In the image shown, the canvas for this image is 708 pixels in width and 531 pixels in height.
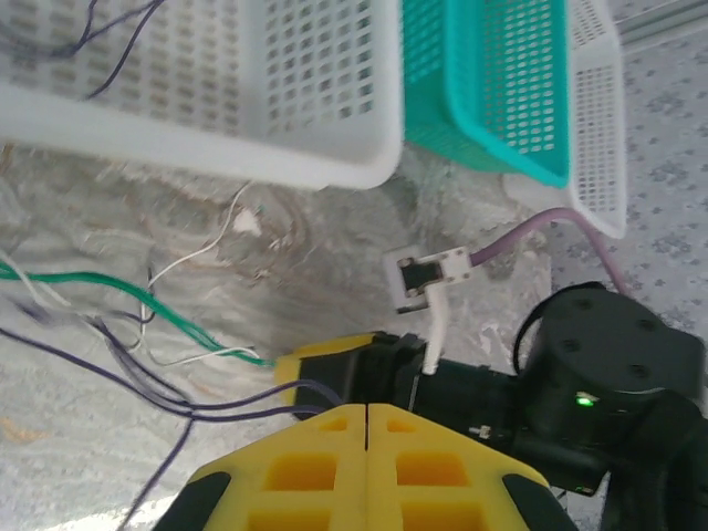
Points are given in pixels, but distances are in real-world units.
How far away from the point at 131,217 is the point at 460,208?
368mm

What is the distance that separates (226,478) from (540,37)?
585 millimetres

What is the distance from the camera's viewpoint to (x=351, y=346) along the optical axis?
29.3 cm

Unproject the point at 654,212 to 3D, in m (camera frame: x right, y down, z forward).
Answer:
(0.474, -0.085, 0.690)

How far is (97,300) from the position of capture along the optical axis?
229 millimetres

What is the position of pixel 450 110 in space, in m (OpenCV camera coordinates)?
(0.064, -0.110, 0.305)

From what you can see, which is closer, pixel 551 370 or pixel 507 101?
pixel 551 370

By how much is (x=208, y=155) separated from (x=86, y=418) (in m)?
0.16

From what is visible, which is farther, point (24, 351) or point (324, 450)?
point (24, 351)

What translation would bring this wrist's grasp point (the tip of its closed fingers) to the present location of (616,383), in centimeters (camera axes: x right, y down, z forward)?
(10.4, 1.3, 8.3)

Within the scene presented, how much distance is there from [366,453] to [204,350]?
226mm

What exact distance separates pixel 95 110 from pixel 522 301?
599 mm

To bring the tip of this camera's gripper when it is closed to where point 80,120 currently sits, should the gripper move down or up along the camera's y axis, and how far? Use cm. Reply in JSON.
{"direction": "up", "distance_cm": 8.1}

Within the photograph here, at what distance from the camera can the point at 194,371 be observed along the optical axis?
0.875 ft

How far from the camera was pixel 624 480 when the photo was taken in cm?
21.2

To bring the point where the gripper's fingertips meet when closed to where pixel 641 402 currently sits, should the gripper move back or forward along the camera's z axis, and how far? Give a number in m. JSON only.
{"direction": "forward", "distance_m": 0.085}

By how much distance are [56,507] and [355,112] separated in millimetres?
261

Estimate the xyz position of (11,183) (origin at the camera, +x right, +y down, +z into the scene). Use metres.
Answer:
(-0.165, -0.040, 0.204)

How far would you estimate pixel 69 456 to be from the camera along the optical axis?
216mm

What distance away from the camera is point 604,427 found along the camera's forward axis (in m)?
0.20

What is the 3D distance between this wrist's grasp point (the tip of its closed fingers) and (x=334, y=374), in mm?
166

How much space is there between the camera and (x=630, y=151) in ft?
2.37

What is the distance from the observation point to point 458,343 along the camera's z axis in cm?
49.6

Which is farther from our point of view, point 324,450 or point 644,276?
point 644,276

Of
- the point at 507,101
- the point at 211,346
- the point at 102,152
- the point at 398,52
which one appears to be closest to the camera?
the point at 102,152

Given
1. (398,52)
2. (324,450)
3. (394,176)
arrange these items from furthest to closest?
(394,176), (398,52), (324,450)

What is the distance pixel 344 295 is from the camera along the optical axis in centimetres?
36.5
